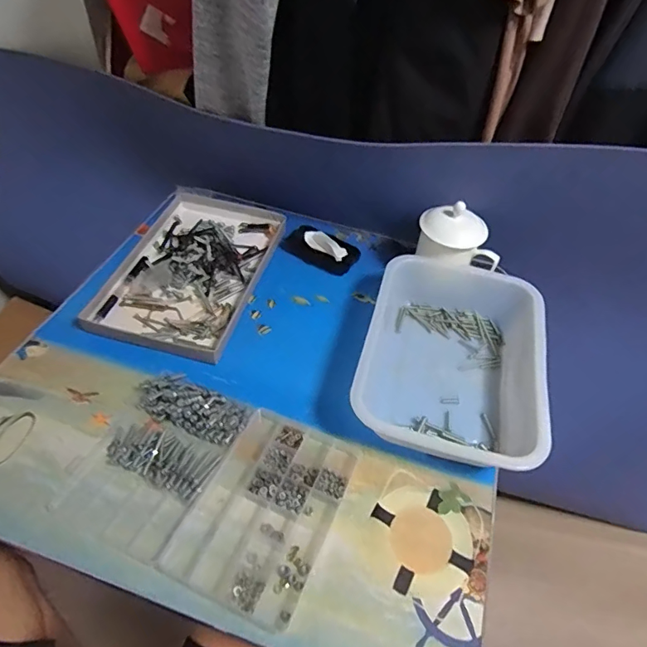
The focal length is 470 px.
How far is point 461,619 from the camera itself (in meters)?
0.433

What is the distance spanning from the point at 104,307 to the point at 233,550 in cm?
36.3

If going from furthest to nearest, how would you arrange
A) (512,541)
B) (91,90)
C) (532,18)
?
(512,541), (91,90), (532,18)

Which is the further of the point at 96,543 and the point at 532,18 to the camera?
the point at 532,18

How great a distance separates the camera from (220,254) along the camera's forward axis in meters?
0.705

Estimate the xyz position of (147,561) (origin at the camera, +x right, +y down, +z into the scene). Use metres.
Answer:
(-0.165, 0.224, 0.445)

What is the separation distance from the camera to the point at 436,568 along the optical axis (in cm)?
46.0

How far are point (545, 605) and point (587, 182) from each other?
0.759 meters

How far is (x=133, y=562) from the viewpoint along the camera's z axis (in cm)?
44.4

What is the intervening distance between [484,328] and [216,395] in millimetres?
369

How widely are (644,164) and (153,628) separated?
101.4 centimetres

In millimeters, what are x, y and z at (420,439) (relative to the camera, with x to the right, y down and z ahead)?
(101, 120, 490)

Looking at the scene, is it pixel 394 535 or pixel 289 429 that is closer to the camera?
pixel 394 535

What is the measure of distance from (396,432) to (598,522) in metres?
0.827

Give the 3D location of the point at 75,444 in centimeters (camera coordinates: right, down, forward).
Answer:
(-26.9, 13.1, 51.4)

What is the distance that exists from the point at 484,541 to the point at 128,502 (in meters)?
0.360

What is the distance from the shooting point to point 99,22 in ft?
2.499

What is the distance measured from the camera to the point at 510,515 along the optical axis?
3.224ft

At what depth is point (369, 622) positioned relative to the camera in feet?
1.396

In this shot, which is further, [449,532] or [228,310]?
[228,310]

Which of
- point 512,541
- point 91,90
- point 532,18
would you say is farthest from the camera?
point 512,541

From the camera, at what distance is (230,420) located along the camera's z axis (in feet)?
1.722

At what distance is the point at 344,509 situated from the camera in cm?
48.6
